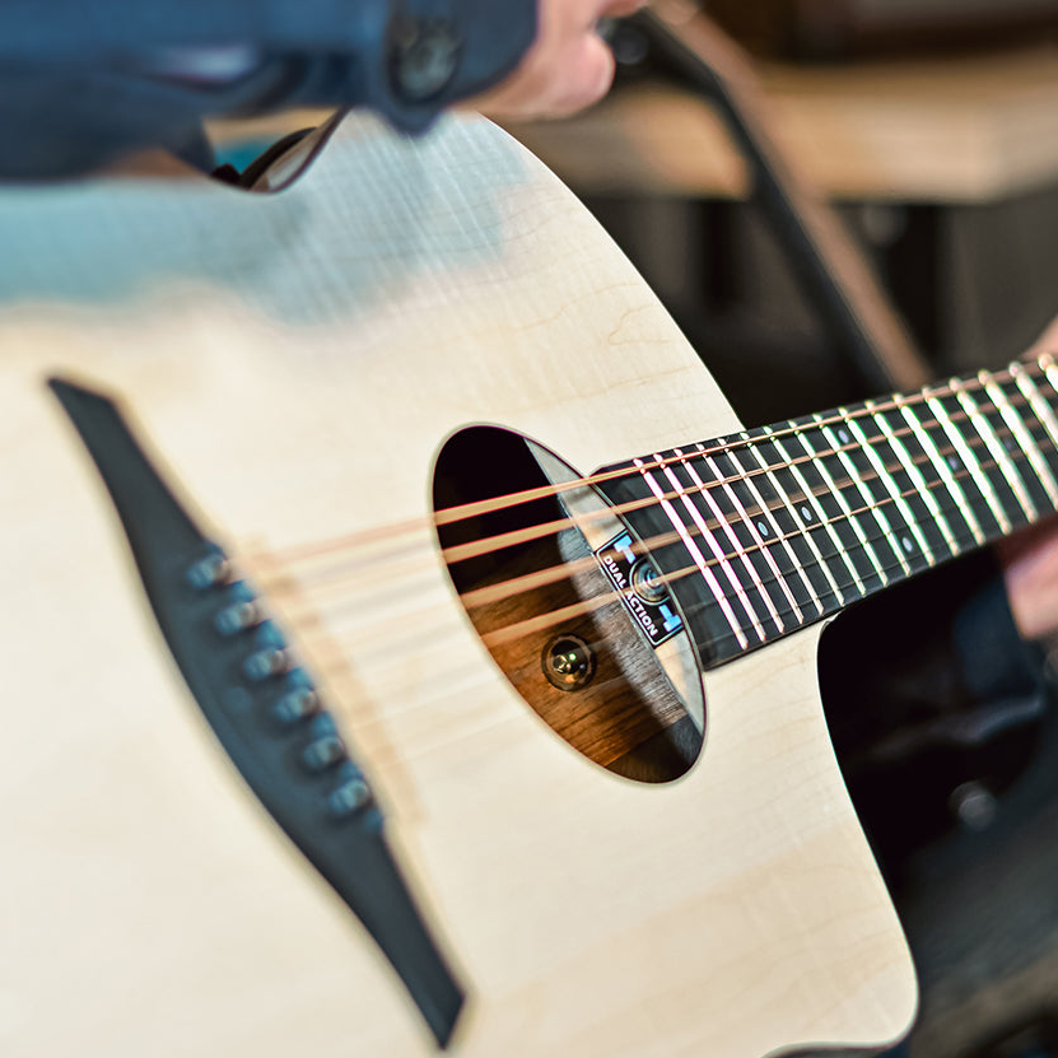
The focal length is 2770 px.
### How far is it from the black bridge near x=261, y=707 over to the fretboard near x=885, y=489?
approximately 11.2 inches

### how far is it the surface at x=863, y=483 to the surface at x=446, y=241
approximately 7.1 inches

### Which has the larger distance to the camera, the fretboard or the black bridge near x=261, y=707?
the fretboard

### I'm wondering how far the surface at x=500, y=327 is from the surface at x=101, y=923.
approximately 9.0 inches

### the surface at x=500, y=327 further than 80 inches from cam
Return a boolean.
false

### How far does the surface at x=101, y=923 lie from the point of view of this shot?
approximately 27.1 inches

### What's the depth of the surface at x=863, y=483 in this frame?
approximately 36.4 inches

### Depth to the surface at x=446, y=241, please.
approximately 32.5 inches

